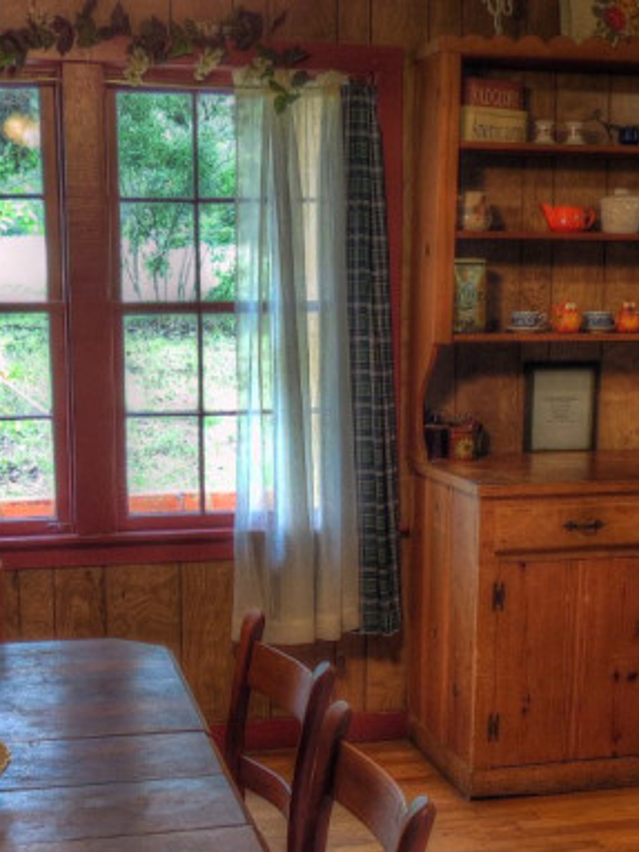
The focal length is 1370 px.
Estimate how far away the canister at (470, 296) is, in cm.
407.8
